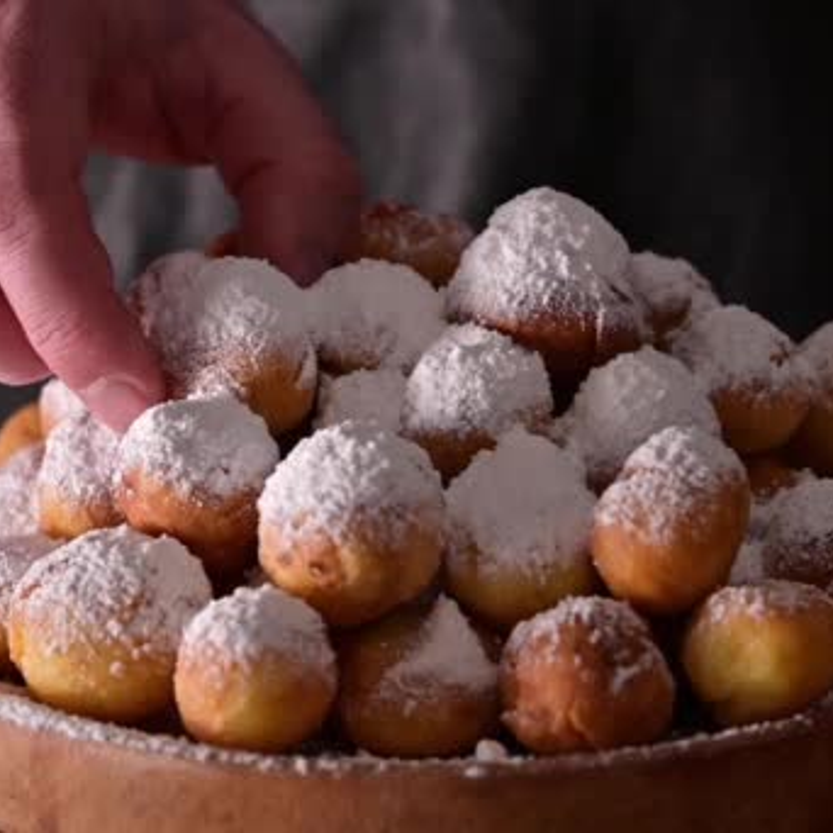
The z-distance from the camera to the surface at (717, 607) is 60 cm.
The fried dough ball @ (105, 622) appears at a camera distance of 60 cm.
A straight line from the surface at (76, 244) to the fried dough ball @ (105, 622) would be 9 cm long.
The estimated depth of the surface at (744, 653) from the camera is 60 cm.
